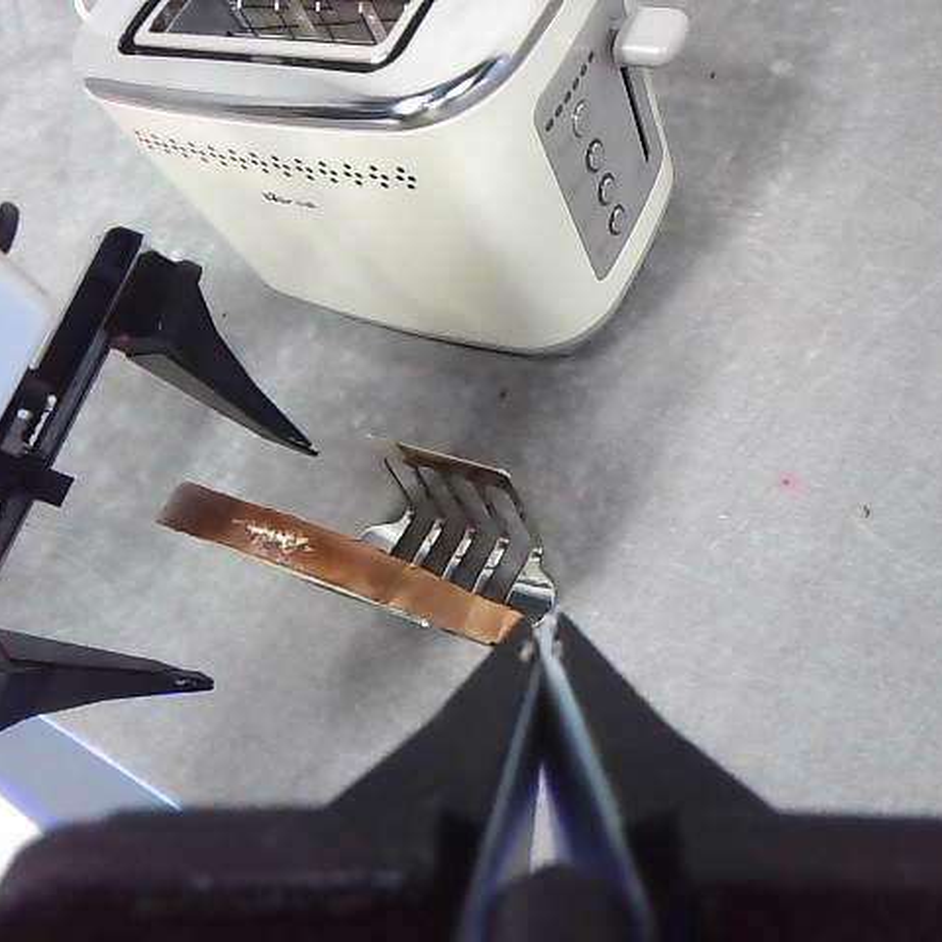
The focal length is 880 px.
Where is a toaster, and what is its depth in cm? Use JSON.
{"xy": [438, 167], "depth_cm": 34.2}
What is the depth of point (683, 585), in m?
0.395
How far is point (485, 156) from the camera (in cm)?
34.1
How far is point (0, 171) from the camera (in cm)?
71.6
